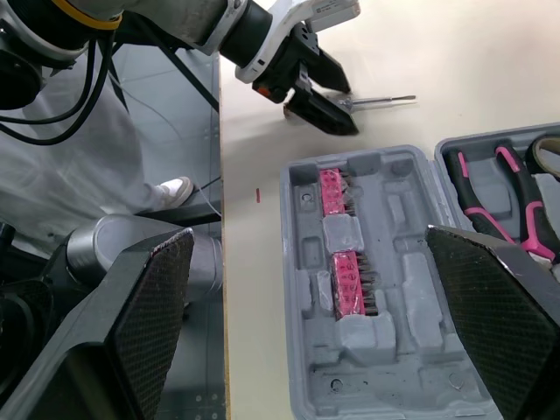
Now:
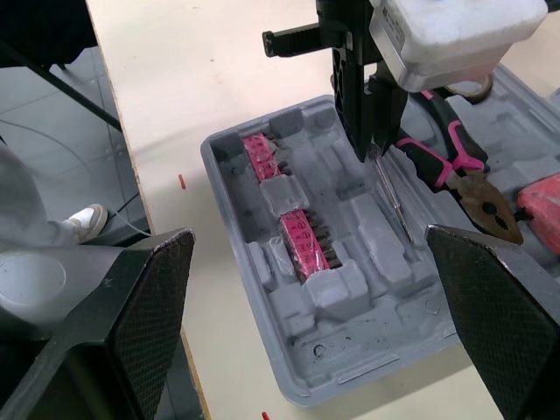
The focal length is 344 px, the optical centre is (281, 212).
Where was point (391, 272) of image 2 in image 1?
[422, 336]
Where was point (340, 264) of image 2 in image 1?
[376, 313]
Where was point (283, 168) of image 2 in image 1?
[349, 207]
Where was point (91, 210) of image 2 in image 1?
[180, 181]
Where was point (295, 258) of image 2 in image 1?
[336, 295]
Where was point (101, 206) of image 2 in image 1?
[189, 179]
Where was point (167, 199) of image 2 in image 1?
[241, 208]
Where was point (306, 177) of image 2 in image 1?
[369, 220]
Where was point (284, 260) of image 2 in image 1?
[326, 294]
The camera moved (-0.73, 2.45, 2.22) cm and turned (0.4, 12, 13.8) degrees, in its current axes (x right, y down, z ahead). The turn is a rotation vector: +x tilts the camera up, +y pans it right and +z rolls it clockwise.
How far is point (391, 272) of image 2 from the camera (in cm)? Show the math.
Same point in image 1: (422, 336)
Lens distortion: small
Corrected for the turn = (422, 336) rotated by (-0.4, -12, -13.8) degrees = (368, 304)
Shift in y = 304 - 272 = 32 px
Pixels from centre = 304 - 212 = 92 px
Depth = (focal length * move down - pixels from centre * move ahead) / shift = (344 * 2.45 - 92 * 2.22) / 32 = (842.8 - 204.24) / 32 = 638.56 / 32 = 20.0 cm
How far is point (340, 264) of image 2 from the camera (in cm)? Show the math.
Same point in image 1: (376, 313)
Lens distortion: small
Corrected for the turn = (376, 313) rotated by (-0.4, -12, -13.8) degrees = (323, 295)
Shift in y = 295 - 264 = 31 px
Pixels from centre = 295 - 212 = 83 px
Depth = (focal length * move down - pixels from centre * move ahead) / shift = (344 * 2.45 - 83 * 2.22) / 31 = (842.8 - 184.26) / 31 = 658.54 / 31 = 21.2 cm
